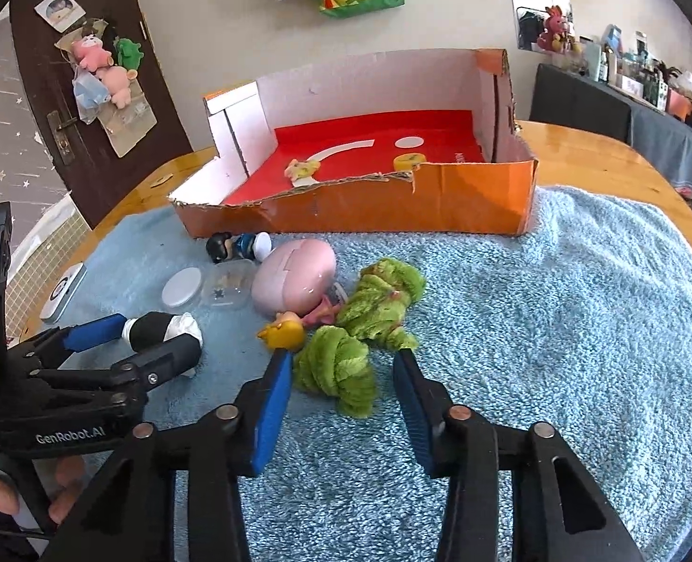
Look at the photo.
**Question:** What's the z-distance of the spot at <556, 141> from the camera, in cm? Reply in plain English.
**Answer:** The spot at <556, 141> sits 28.0 cm from the camera.

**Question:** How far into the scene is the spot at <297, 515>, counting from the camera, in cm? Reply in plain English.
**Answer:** From where the picture was taken, the spot at <297, 515> is about 8.7 cm away.

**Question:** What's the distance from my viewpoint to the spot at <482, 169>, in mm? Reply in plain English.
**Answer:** The estimated depth of the spot at <482, 169> from the camera is 132 mm.

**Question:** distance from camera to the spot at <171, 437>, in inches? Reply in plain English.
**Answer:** Looking through the camera, the spot at <171, 437> is about 2.5 in away.

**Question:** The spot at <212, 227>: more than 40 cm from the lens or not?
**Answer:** No.

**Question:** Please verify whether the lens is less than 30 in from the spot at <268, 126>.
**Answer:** Yes.

